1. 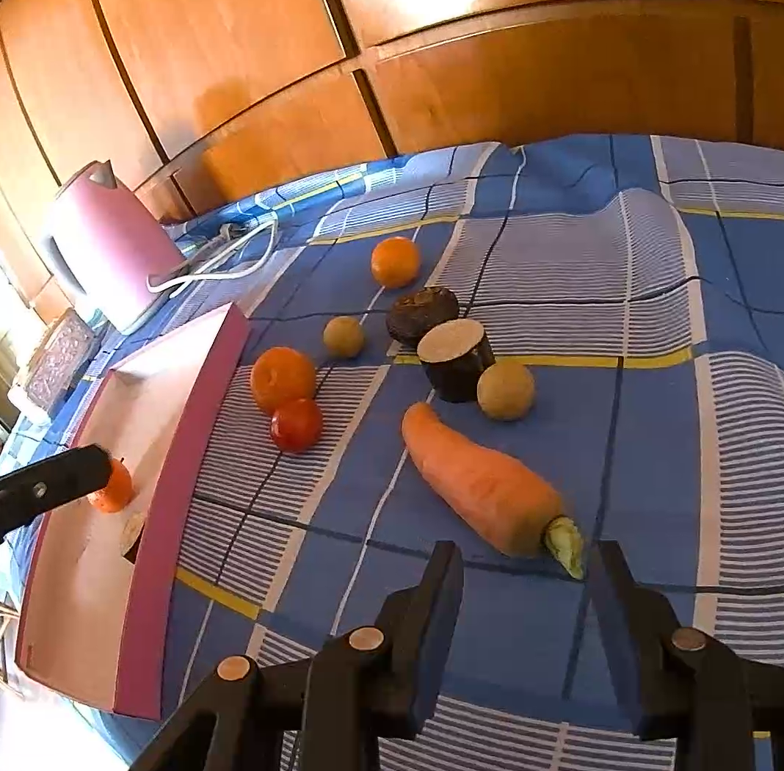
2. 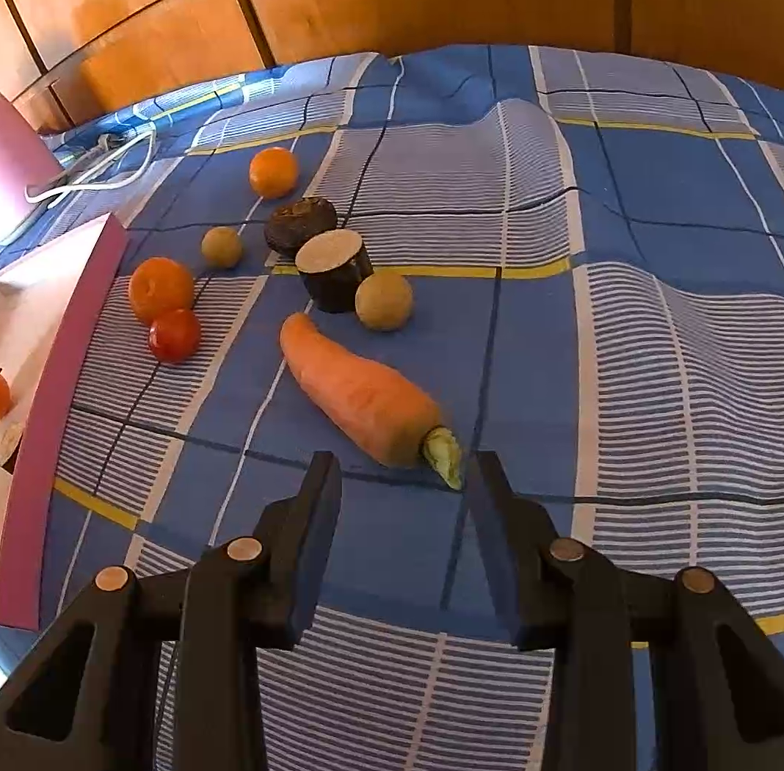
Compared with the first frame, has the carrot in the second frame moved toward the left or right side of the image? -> Left
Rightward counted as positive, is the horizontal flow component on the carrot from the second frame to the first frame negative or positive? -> Positive
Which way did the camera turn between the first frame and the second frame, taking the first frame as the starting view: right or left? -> Right
